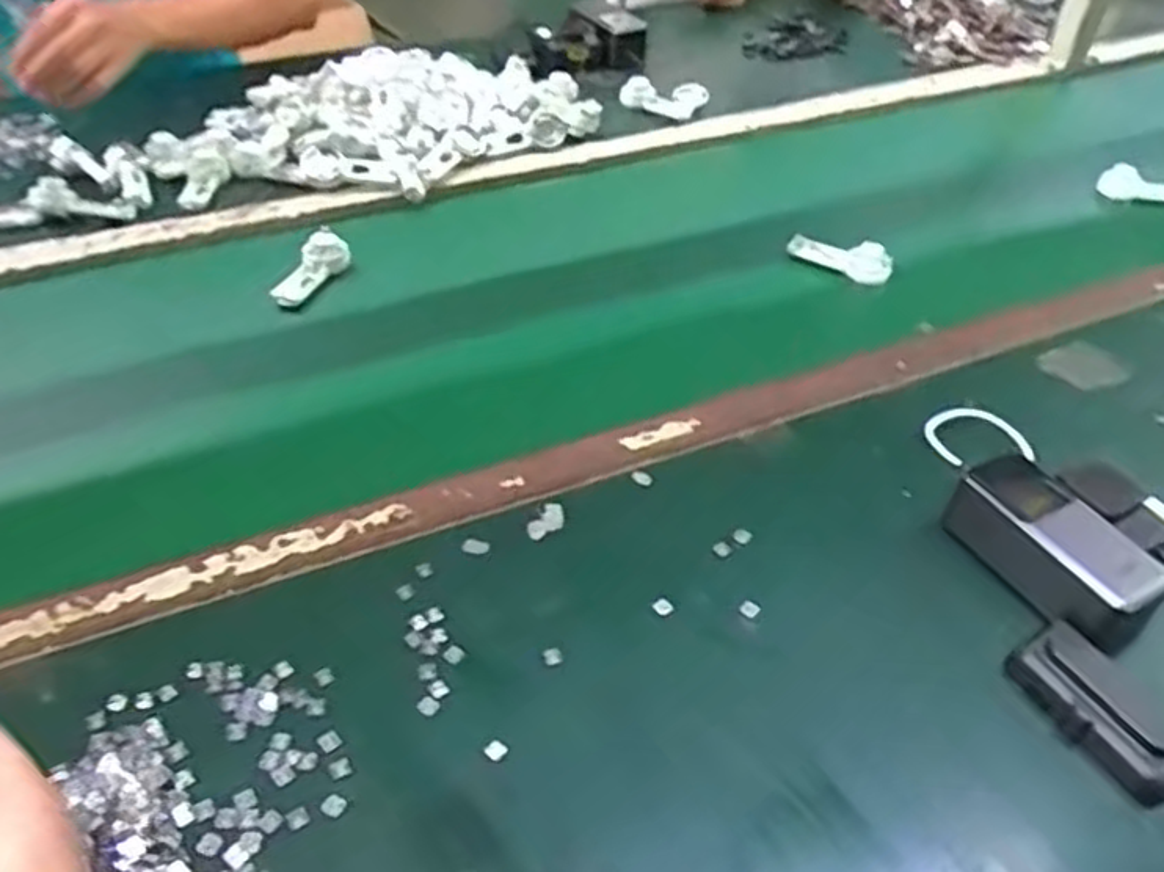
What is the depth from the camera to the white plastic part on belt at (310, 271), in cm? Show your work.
Edge pixels: (276, 304), (342, 238)
Real size parallel to the image plane ≈ 8.1 cm
Size in pixels = √((342 − 276)² + (304 − 238)²) = 93 px
Focal length ≈ 990 px
Distance = focal length × real size ÷ size in pixels = 990 × 8.1 ÷ 93 = 86.2 cm
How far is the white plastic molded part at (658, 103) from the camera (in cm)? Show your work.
Edge pixels: (618, 92), (706, 104)
Real size parallel to the image plane ≈ 10.5 cm
Size in pixels = √((706 − 618)² + (104 − 92)²) = 89 px
Distance = focal length × real size ÷ size in pixels = 990 × 10.5 ÷ 89 = 116.8 cm
